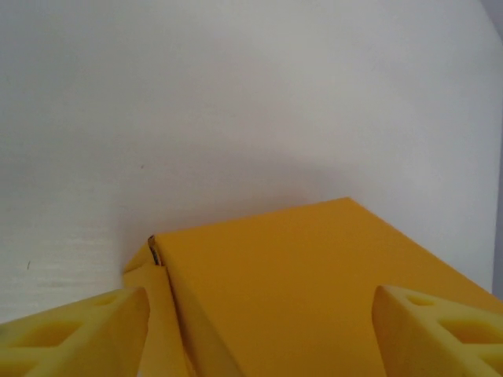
- Do we move right or left to line up with the paper box at (x=291, y=275)?
= right
- Depth estimate for the paper box at (x=291, y=275), please. (in cm) Roughly is fine. Number only.
= 13
